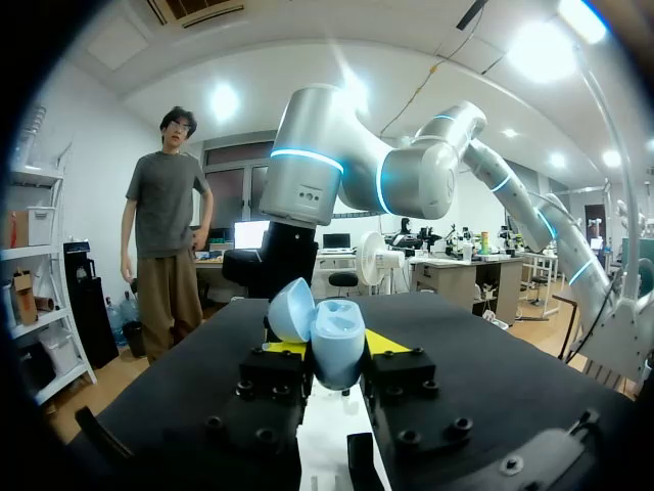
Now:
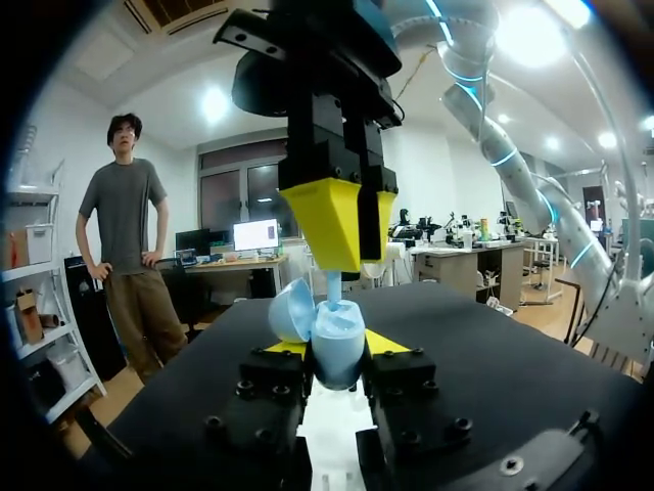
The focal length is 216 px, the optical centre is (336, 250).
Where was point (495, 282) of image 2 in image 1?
[492, 296]
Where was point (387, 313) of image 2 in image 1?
[386, 317]
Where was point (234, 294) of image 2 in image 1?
[230, 292]
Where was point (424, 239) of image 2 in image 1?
[424, 249]
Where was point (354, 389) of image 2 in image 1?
[347, 392]
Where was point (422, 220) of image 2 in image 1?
[423, 230]
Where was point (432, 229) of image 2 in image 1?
[433, 240]
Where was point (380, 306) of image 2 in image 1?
[379, 310]
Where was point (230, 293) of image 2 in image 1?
[226, 291]
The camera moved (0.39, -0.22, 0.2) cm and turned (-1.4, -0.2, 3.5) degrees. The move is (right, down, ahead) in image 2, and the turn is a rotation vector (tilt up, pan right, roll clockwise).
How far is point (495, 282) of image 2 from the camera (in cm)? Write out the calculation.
In image 1: (492, 296)
Lens distortion: too large to triangulate
Depth by eye ≈ 142.0 cm
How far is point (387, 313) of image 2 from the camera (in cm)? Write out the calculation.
In image 1: (386, 317)
Lens distortion: small
Without the rotation = (386, 317) rotated by (1.4, 0.2, -3.5) degrees = (390, 308)
Shift in y = 308 - 313 = -5 px, too small to triangulate
Depth by eye ≈ 48.0 cm
